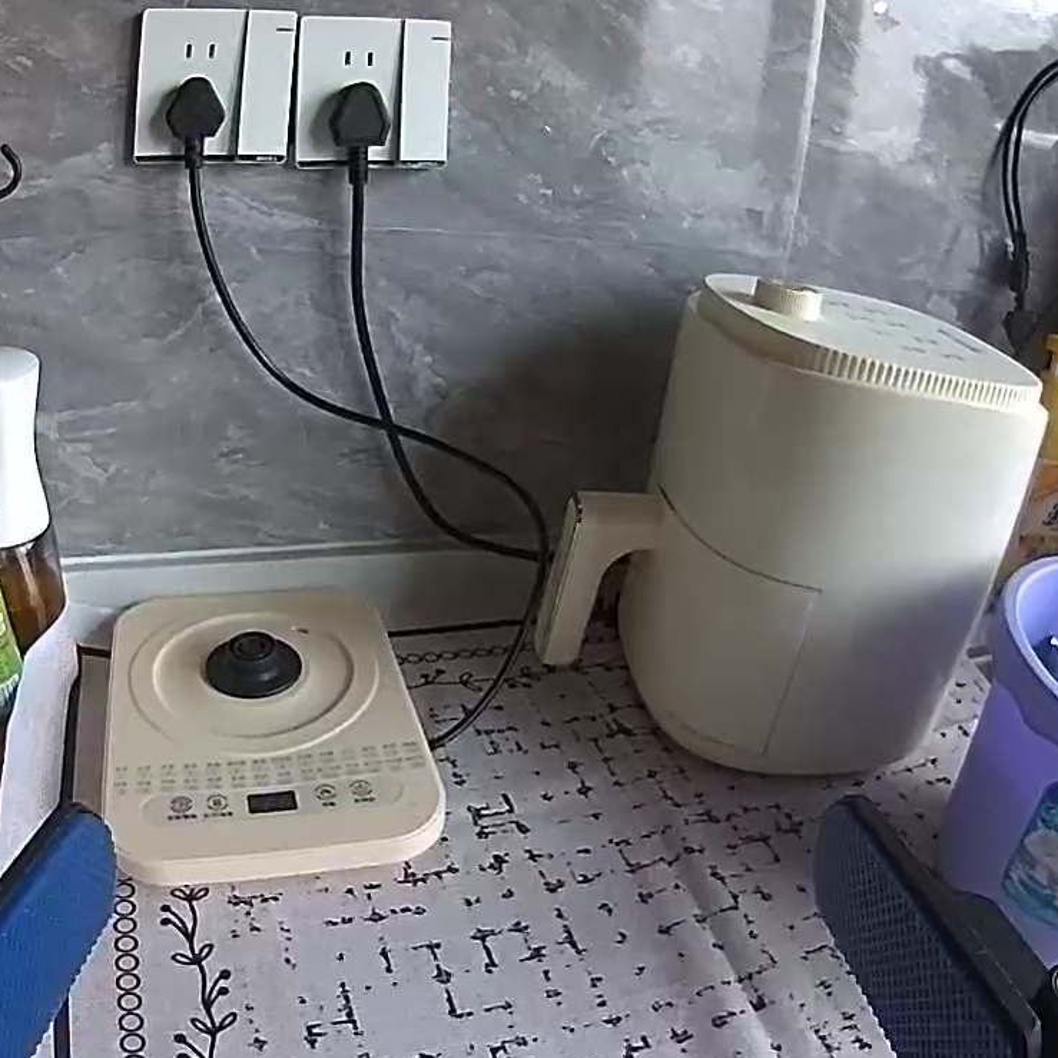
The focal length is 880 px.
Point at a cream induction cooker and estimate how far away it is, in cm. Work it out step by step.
Pixel: (268, 735)
Edge pixels: (103, 747), (422, 727)
Size in the image = √((422 − 103)² + (747 − 727)²) = 320 px
Physical size ≈ 17.2 cm
Depth = focal length × physical size ÷ size in the image = 880 × 17.2 ÷ 320 = 47.3 cm
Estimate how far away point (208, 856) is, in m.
0.376
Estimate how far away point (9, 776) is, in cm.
38.8
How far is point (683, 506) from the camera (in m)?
0.474
